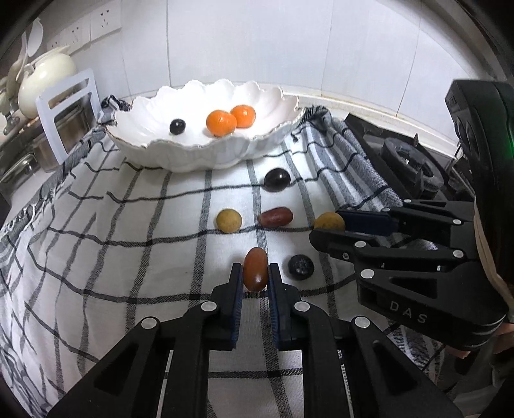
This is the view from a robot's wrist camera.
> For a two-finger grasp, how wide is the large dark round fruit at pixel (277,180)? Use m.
0.030 m, roughly.
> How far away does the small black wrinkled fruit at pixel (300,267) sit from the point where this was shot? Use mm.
Roughly 152 mm from the viewpoint.
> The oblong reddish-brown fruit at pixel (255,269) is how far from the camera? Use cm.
I'd say 11.7 cm.
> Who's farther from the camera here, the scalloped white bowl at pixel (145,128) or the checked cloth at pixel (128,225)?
The scalloped white bowl is more distant.
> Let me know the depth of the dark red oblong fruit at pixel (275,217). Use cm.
Its depth is about 18.2 cm.
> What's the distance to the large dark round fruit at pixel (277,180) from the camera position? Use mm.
The depth is 209 mm.
